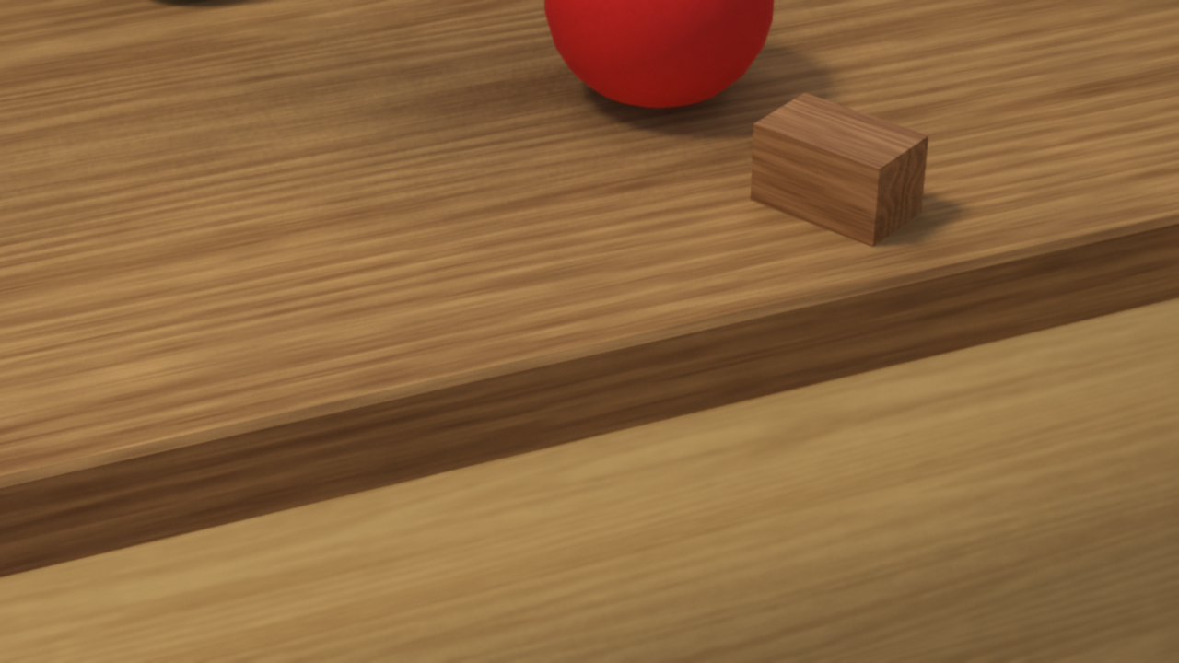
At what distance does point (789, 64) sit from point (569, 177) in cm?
10.3

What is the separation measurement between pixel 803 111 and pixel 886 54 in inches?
3.91

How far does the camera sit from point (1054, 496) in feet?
5.735

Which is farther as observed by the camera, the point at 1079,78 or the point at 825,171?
the point at 1079,78

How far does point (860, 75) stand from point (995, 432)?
1.177 m

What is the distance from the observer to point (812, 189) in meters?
0.602

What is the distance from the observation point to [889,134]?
0.600m

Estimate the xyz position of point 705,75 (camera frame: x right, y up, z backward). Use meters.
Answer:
(0.035, 0.077, -0.641)

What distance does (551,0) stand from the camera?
648 millimetres

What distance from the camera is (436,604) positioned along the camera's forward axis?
1.636 m

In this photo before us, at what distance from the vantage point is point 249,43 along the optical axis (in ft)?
2.325

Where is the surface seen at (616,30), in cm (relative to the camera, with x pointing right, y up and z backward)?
(0.8, 8.9, -63.1)

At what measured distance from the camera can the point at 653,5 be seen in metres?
0.626

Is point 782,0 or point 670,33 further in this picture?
point 782,0

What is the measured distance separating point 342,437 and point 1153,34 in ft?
1.084

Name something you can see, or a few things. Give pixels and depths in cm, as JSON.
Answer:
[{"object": "block", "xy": [838, 168], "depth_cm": 59.3}]

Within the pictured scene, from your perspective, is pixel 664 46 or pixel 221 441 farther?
pixel 664 46

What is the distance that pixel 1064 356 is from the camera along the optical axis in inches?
75.63
